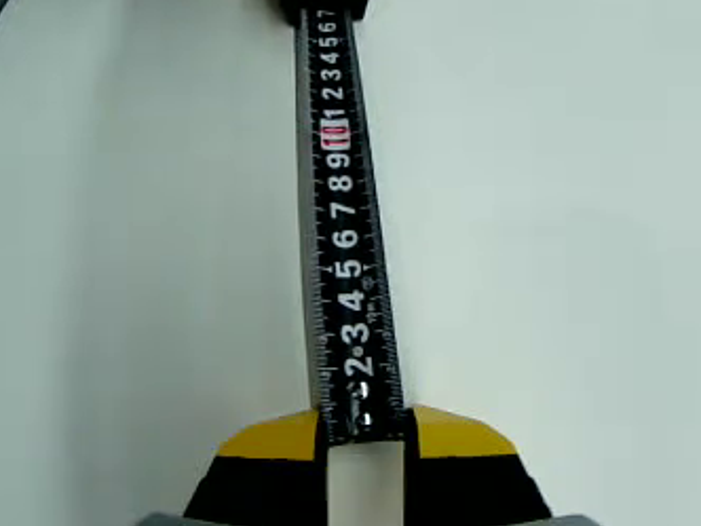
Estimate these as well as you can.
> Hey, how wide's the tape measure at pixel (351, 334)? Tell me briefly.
Somewhere near 2.4 centimeters.
